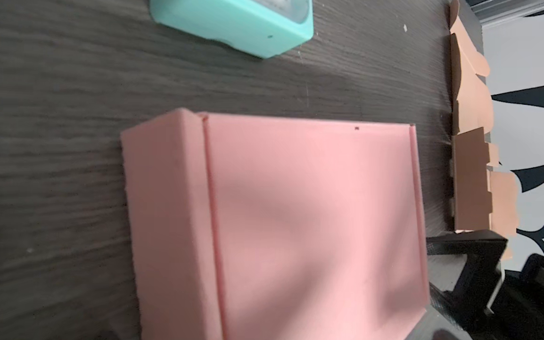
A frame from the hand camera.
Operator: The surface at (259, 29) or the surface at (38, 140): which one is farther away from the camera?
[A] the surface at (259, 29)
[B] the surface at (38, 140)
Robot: [A]
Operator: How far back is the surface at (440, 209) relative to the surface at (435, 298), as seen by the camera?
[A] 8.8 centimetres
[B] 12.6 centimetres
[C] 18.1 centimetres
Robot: [B]
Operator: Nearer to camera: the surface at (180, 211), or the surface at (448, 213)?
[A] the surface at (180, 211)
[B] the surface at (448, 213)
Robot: [A]
